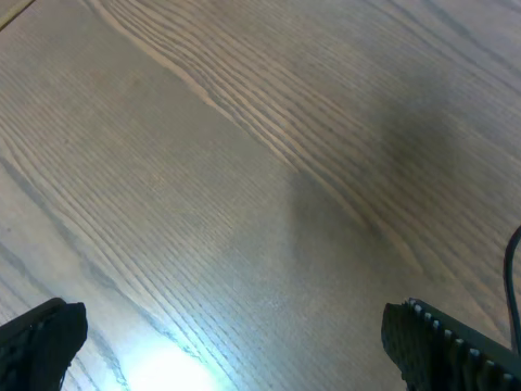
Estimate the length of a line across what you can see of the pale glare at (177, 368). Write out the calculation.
Real span ~ 6.2 cm
Edge pixels: (135, 368), (205, 368)
Span in pixels = 205 - 135 = 70 px
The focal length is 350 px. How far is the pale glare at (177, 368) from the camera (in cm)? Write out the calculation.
Depth = focal length * real span / span in pixels = 350 * 6.2 / 70 = 31.0 cm
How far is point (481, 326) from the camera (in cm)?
28.8
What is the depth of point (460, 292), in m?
0.296
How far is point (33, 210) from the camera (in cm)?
34.8
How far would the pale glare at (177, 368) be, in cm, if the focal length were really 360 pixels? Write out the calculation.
Depth = focal length * real span / span in pixels = 360 * 6.2 / 70 = 31.9 cm
